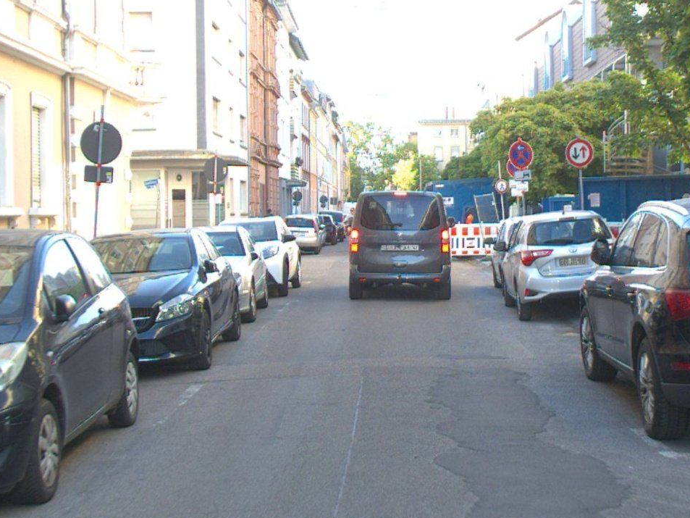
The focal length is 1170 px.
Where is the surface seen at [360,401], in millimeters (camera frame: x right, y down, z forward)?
(142, 1150, 9947)

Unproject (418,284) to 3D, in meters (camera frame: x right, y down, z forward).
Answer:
(1.34, 0.43, 21.20)

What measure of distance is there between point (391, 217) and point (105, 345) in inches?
501

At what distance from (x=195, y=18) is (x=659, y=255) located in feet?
117

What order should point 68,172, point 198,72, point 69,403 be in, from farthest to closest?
point 198,72 → point 68,172 → point 69,403

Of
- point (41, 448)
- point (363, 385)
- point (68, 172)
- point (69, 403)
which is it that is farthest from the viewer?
point (68, 172)

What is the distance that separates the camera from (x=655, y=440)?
8281 millimetres

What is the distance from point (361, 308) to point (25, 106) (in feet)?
23.2

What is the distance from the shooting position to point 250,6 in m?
54.9

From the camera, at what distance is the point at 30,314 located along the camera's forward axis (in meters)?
7.08

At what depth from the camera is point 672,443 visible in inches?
326

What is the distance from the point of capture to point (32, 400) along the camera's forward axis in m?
6.52

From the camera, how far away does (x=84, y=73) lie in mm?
23482

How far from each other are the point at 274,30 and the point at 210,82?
2191cm

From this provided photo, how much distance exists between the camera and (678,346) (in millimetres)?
7844

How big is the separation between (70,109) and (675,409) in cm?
1780

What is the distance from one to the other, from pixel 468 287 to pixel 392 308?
5398 millimetres

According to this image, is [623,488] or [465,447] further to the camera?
[465,447]

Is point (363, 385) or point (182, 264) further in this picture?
point (182, 264)

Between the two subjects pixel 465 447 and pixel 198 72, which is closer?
pixel 465 447

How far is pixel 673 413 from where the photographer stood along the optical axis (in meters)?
8.12

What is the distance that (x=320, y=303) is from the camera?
2037cm

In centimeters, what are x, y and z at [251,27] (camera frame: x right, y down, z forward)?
(-439, -1037, 5504)
